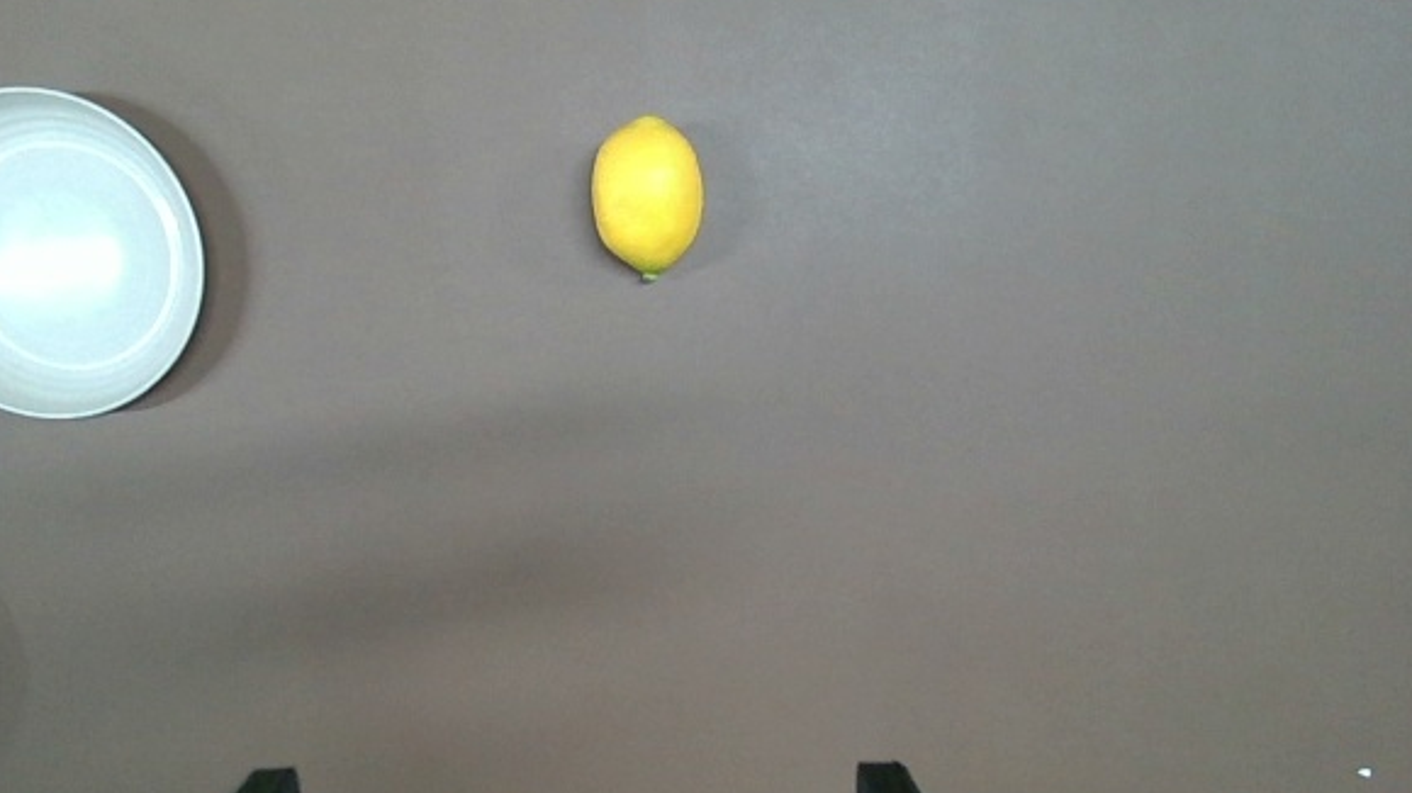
(1) After a pan to centre the plate near <40, 249> that stops halfway, on which side of centre does the plate near <40, 249> remain, left or right? Format: JSON
Solution: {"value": "left"}
(2) If the lemon were laid flat and centered on top of the plate near <40, 249>, would it overhang the edges? Format: JSON
Solution: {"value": "no"}
(3) Suppose the plate near <40, 249> exactly fills one box and the lemon exactly fills another. Which box holds the lemon, the bigger box or the smaller box? Format: JSON
Solution: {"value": "the smaller box"}
